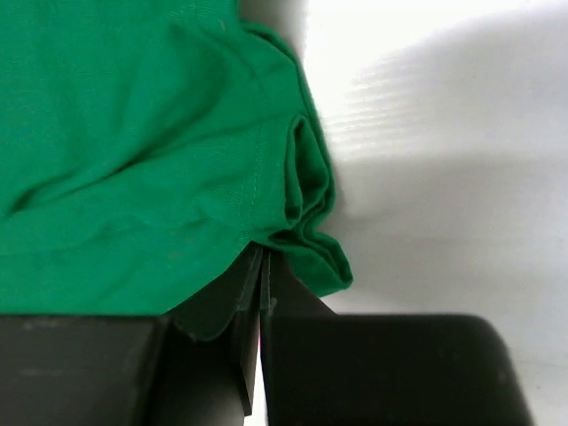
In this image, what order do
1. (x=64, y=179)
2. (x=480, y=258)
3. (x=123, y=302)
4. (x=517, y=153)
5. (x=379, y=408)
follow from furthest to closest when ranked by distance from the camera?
1. (x=123, y=302)
2. (x=64, y=179)
3. (x=480, y=258)
4. (x=517, y=153)
5. (x=379, y=408)

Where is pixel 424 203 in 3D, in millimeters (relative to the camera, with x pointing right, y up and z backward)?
(53, 4, -144)

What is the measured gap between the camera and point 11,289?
22.5 centimetres

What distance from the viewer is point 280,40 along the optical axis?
0.13 metres

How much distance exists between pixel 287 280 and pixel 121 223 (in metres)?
0.10

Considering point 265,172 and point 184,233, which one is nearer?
point 265,172

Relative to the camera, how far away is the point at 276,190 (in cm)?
13.7

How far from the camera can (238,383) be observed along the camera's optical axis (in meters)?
0.09

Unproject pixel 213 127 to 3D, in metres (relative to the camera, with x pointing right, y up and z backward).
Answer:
(-0.027, 0.032, -0.146)

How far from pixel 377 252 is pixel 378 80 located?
6.9cm

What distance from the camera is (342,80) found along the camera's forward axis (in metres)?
0.13

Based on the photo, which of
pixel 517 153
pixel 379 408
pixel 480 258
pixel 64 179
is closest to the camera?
pixel 379 408

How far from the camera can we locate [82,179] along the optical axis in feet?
0.53

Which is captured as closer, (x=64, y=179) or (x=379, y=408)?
(x=379, y=408)

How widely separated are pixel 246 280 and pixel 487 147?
3.57 inches

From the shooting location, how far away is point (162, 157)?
0.492ft

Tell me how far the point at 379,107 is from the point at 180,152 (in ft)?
0.25

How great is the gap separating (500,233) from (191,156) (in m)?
0.12

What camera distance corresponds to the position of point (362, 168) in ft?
0.48

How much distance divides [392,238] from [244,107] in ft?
0.25

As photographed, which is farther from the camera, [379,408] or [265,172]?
[265,172]

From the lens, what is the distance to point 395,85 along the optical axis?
12.8 cm

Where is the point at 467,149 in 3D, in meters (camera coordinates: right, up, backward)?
(0.062, 0.022, -0.130)
